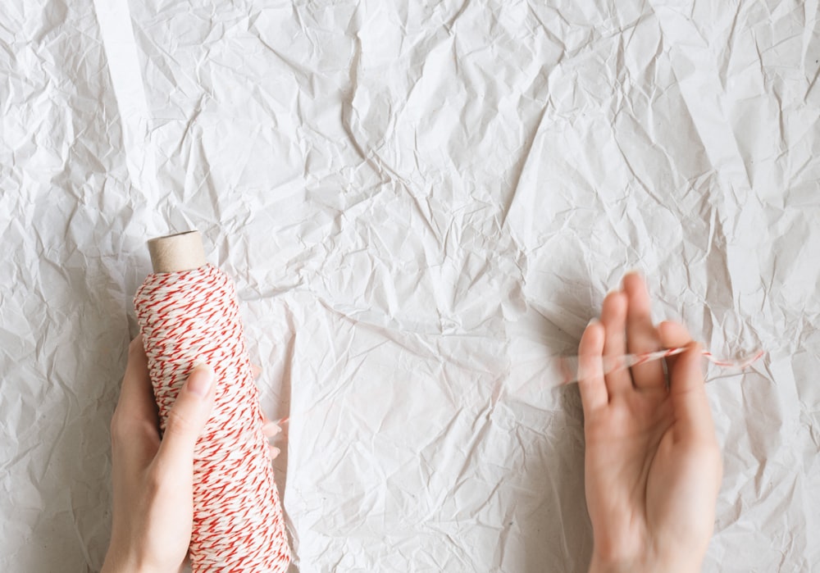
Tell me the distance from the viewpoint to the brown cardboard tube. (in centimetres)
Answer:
55.5 centimeters
